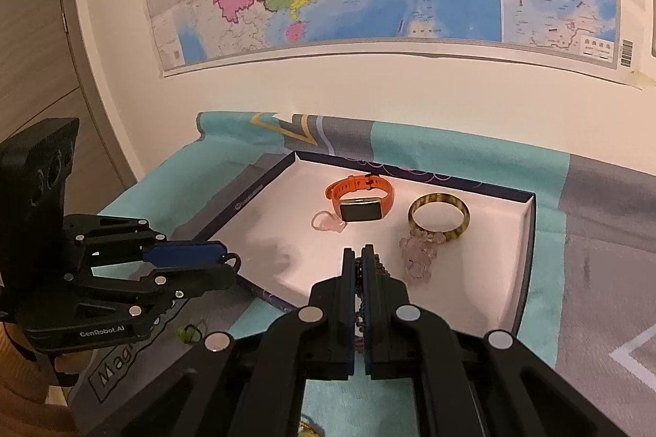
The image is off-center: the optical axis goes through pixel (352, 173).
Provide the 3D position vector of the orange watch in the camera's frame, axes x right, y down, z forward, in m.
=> (-0.003, 0.027, 0.296)
